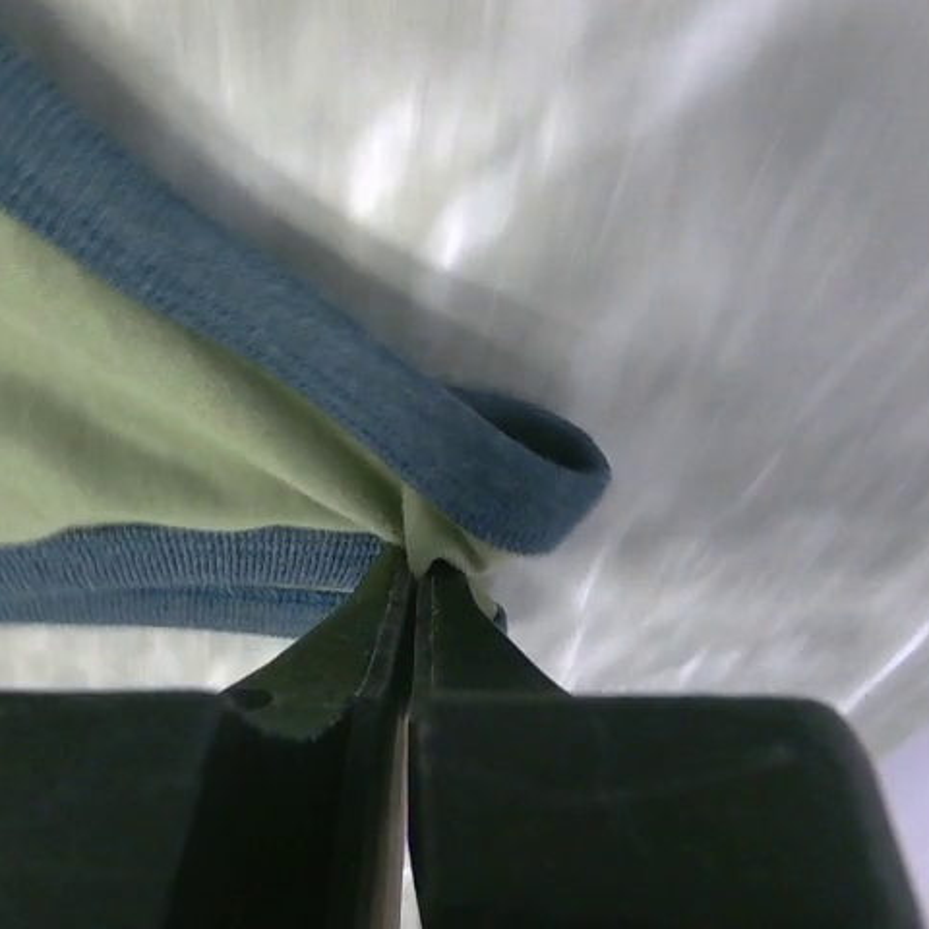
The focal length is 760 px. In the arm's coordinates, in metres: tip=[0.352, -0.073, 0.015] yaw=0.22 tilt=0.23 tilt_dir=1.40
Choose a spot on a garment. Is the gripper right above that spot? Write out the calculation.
Garment: pixel (119, 372)
Spot straight below the gripper: (419, 543)
Gap right in the image ≈ -0.045 m
Gap up in the image ≈ 0.046 m
Image right, in the arm's axes = (cos(yaw), sin(yaw)) = (cos(0.22), sin(0.22)) = (0.976, 0.218)
Image up, in the arm's axes = (-sin(yaw), cos(yaw)) = (-0.218, 0.976)
Move = gap right * image right + gap up * image up = -0.045 * (0.976, 0.218) + 0.046 * (-0.218, 0.976) = (-0.054, 0.035) m
Target = tip + move = (0.352, -0.073) + (-0.054, 0.035) = (0.298, -0.038) m
Length of the move = sqrt((-0.054)^2 + 0.035^2) = 0.064 m
Lined up (within 0.02 m)? 0.064 >= 0.02, so no
